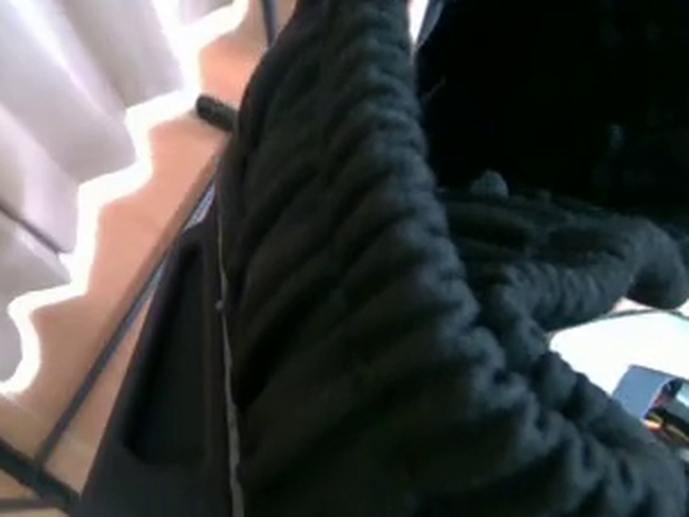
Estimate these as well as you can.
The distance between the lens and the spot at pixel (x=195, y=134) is 5 feet.
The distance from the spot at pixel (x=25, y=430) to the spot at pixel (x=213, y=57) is 3 feet.
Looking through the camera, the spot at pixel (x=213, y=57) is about 5 feet away.
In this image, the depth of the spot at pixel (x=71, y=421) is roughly 4 feet.
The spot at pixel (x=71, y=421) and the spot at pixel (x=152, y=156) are 2 feet apart.
